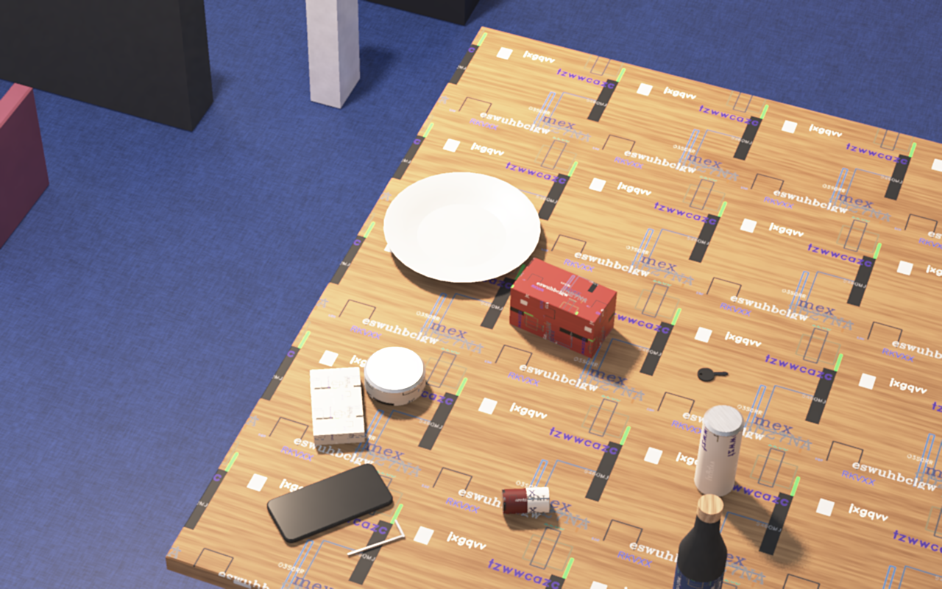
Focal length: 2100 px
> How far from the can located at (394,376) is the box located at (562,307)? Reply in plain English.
Close to 0.25 metres.
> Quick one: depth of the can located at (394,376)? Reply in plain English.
I'd estimate 2.89 metres.
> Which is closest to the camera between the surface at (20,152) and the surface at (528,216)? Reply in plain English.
Going with the surface at (528,216).
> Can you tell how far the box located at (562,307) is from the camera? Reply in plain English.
Estimated at 2.93 metres.
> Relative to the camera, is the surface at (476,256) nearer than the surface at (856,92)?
Yes
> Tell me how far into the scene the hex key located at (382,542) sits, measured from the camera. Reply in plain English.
Around 2.74 metres.
